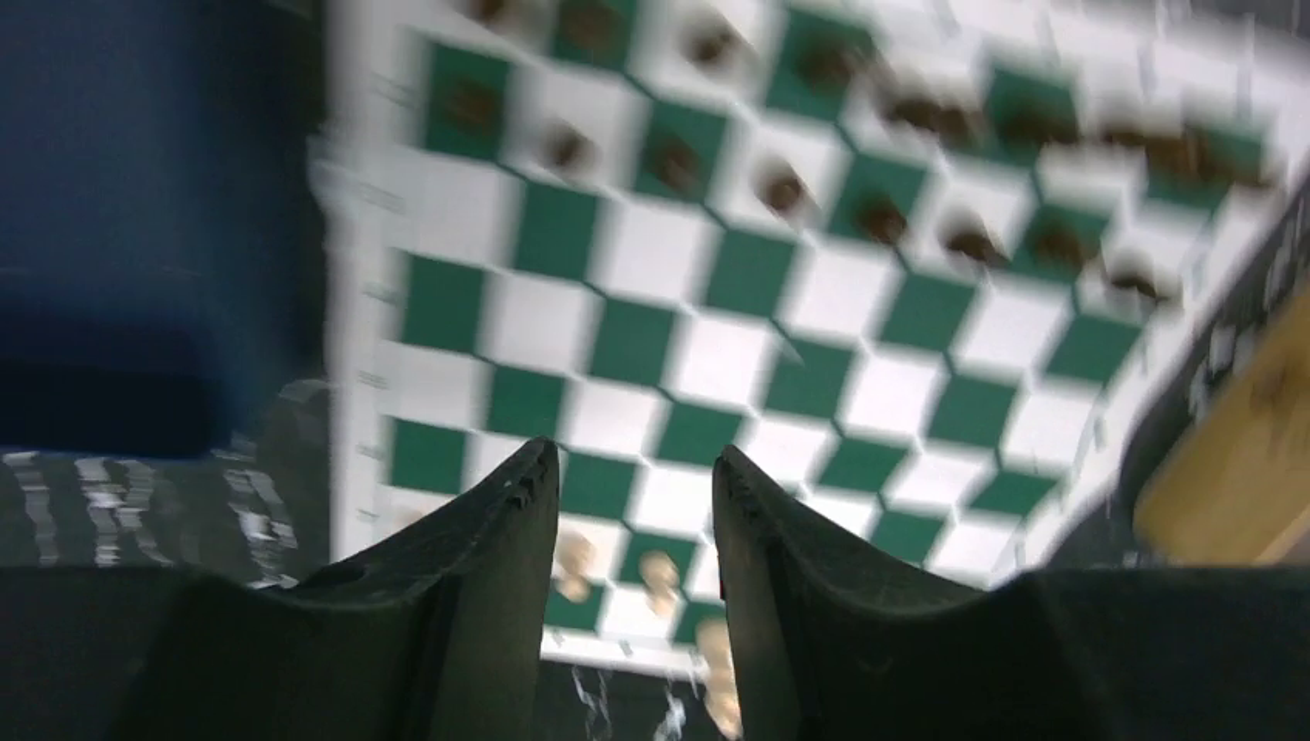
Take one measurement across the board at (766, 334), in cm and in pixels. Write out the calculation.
Actual size: about 33.6 cm
Endpoints: (351, 334), (1191, 334)
Apparent size = 1191 - 351 = 840 px
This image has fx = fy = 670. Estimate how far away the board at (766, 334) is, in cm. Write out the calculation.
Distance from the camera = focal length * actual size / apparent size = 670 * 33.6 / 840 = 26.8 cm
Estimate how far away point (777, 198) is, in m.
0.238
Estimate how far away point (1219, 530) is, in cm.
26.9
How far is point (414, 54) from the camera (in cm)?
21.5
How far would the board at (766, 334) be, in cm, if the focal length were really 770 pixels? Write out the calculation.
Distance from the camera = focal length * actual size / apparent size = 770 * 33.6 / 840 = 30.8 cm
